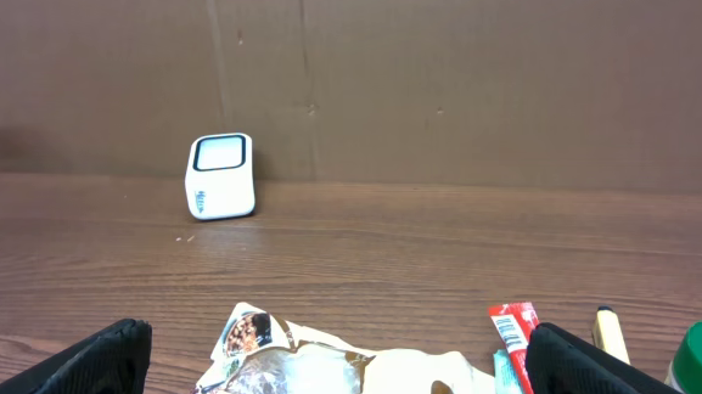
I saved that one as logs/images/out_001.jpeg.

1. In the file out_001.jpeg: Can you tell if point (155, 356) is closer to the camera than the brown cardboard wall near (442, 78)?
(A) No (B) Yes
B
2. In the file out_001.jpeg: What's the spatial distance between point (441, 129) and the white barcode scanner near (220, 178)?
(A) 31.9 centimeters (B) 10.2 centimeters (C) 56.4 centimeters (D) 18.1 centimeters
A
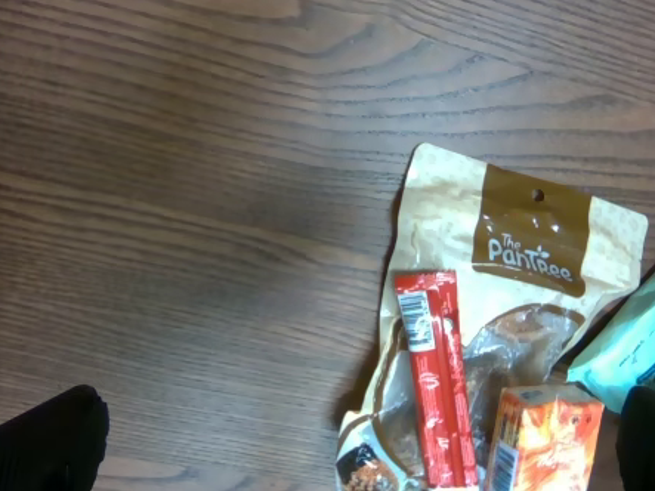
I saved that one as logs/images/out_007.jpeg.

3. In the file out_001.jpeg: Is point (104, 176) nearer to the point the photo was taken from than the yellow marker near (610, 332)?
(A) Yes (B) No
B
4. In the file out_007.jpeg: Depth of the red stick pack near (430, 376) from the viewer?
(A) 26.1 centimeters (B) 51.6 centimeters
A
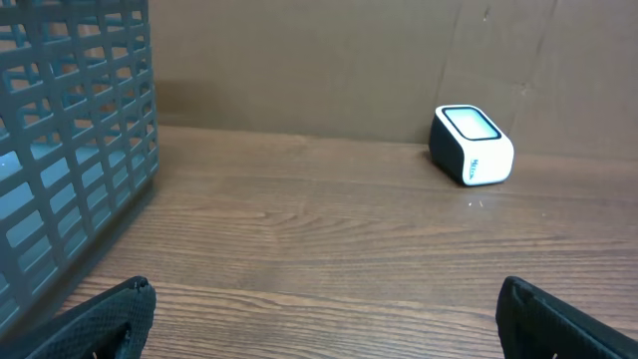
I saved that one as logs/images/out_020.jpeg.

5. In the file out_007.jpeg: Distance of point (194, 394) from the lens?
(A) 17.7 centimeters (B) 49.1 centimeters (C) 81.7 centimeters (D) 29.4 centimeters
D
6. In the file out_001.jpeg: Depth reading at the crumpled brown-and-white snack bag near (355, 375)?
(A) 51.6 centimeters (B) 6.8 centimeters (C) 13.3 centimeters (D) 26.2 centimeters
D
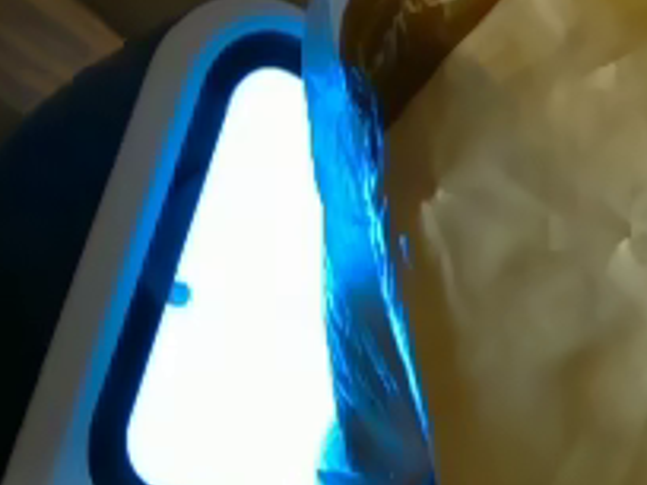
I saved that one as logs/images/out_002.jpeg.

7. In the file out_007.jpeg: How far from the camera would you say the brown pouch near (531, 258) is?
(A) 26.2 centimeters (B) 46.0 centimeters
A
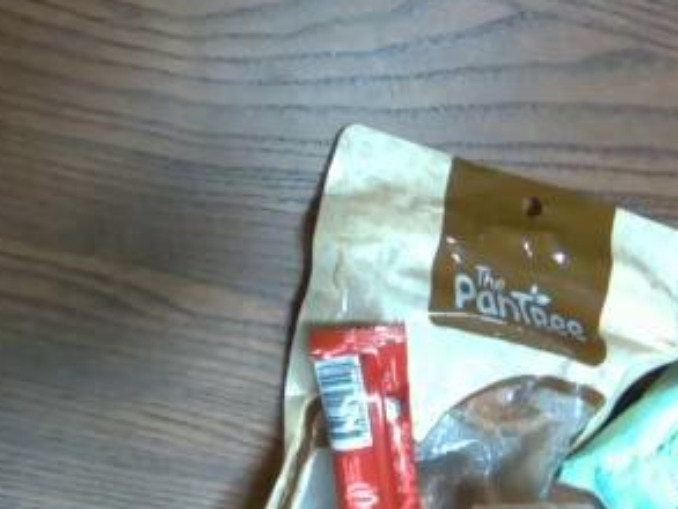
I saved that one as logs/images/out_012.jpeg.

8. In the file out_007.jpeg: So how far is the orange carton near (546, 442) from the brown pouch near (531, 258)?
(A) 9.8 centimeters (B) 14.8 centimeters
A
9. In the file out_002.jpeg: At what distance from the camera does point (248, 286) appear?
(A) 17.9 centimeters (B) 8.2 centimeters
A
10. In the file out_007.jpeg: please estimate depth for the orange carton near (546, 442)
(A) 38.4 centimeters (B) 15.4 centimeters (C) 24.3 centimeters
C
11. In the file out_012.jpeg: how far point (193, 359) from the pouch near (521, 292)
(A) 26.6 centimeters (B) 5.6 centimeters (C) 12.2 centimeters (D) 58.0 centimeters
C
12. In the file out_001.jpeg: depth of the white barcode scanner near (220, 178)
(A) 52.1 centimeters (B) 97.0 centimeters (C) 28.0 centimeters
A
